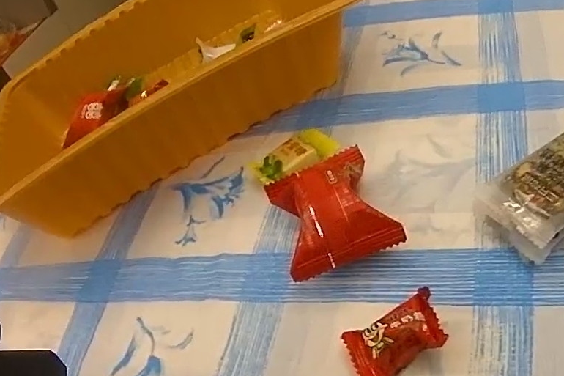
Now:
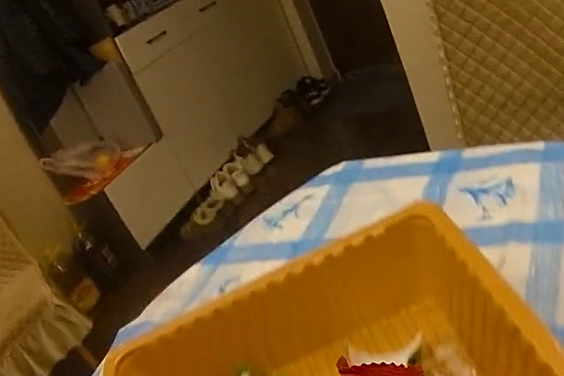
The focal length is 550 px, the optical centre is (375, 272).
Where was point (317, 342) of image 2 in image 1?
[174, 53]
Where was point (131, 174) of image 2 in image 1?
[25, 45]
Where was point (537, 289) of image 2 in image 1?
out of view
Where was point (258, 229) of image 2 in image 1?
hidden
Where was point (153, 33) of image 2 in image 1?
out of view
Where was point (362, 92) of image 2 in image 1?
out of view
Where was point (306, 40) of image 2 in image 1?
out of view
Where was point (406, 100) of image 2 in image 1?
out of view
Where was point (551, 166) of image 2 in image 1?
out of view
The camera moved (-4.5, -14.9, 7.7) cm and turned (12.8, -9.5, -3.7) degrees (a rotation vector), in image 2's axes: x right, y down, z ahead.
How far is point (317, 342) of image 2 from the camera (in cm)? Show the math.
Match in image 1: (174, 53)
Lens distortion: too large to triangulate
Estimated depth ≈ 39.8 cm
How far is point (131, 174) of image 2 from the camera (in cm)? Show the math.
Match in image 1: (25, 45)
Lens distortion: too large to triangulate
Estimated depth ≈ 203.9 cm
